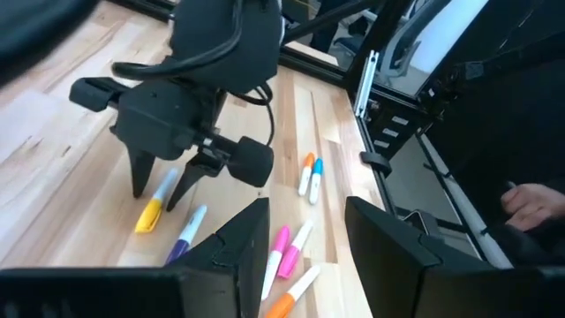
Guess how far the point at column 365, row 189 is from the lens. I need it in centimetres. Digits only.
44.7

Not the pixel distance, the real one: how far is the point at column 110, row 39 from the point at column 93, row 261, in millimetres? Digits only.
395

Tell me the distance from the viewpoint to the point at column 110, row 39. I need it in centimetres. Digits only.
47.3

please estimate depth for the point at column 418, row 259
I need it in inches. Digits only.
2.4

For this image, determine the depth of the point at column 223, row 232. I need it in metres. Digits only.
0.074

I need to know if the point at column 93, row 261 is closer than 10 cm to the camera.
Nope

